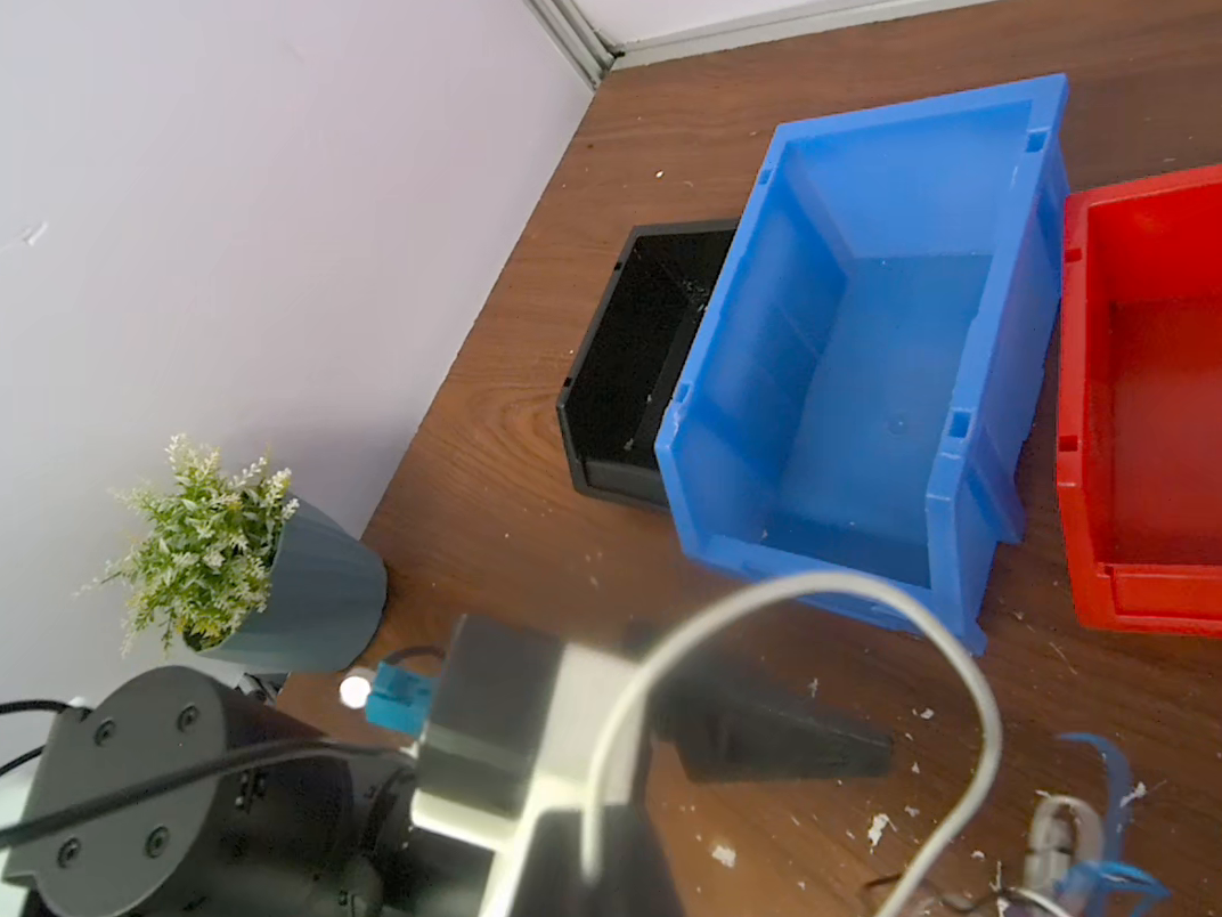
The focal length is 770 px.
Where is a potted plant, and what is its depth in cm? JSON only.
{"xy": [245, 571], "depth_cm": 55.4}
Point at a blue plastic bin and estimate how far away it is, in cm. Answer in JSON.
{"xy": [846, 424], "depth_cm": 47.7}
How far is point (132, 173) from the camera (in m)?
0.606
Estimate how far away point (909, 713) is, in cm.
38.3
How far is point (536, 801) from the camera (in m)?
0.158
